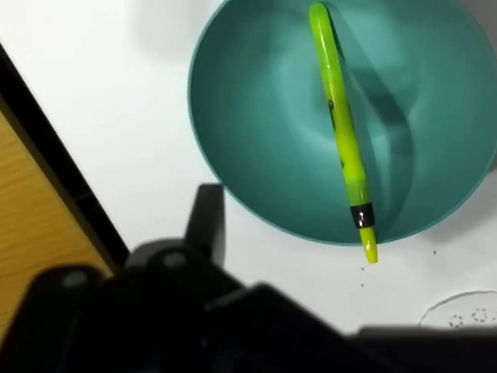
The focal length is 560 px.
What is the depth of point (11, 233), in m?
0.482
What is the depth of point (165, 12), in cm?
37.3
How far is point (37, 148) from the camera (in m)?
0.447
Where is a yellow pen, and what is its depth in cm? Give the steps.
Pixel: (344, 132)
Endpoints: (317, 3), (372, 263)
Apparent size = √((372 − 317)² + (263 − 3)²) = 266 px
Actual size ≈ 16.5 cm
Depth = focal length × actual size ÷ apparent size = 560 × 16.5 ÷ 266 = 34.7 cm
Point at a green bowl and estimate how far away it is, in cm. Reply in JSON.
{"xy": [256, 94], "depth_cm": 37.0}
